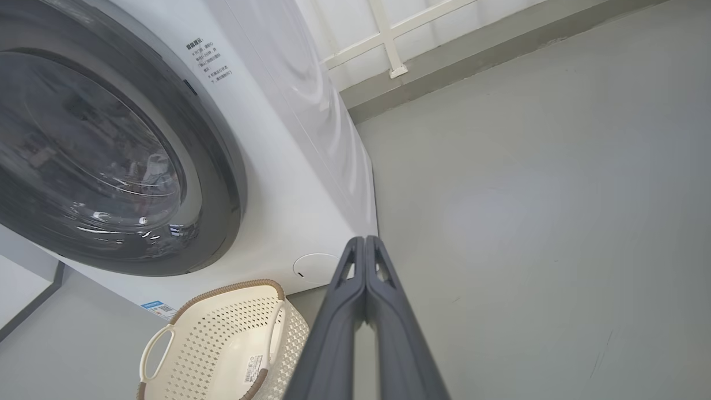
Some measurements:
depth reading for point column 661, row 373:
27.7 cm
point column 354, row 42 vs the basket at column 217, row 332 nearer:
the basket at column 217, row 332
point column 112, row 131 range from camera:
38.2 cm
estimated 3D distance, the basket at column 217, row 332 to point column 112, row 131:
42.6 cm
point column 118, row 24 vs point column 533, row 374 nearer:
point column 118, row 24
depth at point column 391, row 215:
64.4 cm
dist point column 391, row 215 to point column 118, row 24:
53.8 cm
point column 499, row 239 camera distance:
48.4 cm
